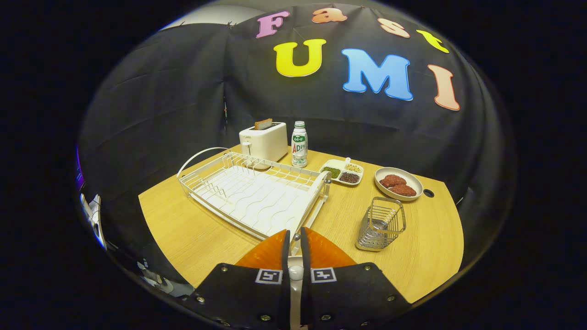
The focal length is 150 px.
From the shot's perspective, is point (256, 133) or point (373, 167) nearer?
point (256, 133)

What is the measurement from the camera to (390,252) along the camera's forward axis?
23.8 centimetres

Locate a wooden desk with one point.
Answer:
[192,233]

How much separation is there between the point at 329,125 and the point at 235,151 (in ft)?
1.689

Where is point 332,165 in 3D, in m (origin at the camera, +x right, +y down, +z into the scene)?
(0.141, -0.027, 0.590)

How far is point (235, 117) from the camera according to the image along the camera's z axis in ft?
2.869

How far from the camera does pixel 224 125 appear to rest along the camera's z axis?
35.84 inches

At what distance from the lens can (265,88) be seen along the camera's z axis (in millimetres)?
716

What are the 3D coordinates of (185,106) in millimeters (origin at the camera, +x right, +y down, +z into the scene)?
(-643, -426, 607)

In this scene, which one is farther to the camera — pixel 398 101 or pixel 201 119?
pixel 201 119

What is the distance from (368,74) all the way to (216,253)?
900 millimetres

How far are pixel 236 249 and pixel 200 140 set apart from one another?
0.823 m

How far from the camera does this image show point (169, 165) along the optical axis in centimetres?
64.4

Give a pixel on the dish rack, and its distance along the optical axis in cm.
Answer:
[250, 195], 41.7 cm

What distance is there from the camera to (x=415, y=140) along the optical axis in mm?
545

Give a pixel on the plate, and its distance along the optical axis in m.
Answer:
(414,179), 0.457 m

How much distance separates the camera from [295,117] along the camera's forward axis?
74.8 cm

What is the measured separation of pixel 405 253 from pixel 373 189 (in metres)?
0.280

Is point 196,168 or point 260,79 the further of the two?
point 260,79

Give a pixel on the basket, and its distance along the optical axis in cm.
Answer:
(381,223), 29.4 cm

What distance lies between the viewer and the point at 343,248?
0.268 metres
